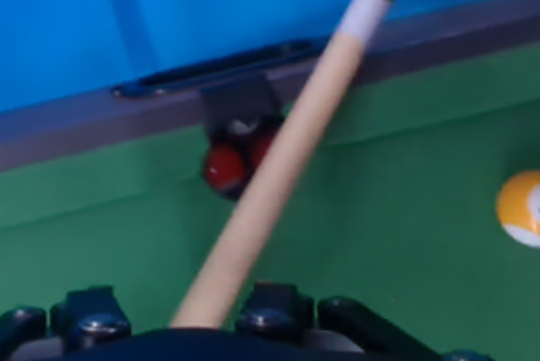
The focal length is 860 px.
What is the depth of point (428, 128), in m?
0.304
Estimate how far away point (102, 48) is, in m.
0.348
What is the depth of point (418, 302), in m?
0.312
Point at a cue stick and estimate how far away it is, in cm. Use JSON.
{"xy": [245, 233], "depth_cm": 27.6}
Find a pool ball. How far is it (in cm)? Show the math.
Position in the image: (539, 212)
Opposite edges: (536, 172), (536, 247)
Size in the image = 247 − 172 = 75 px
Physical size ≈ 2.5 cm
Depth = focal length × physical size / size in the image = 860 × 2.5 / 75 = 28.7 cm
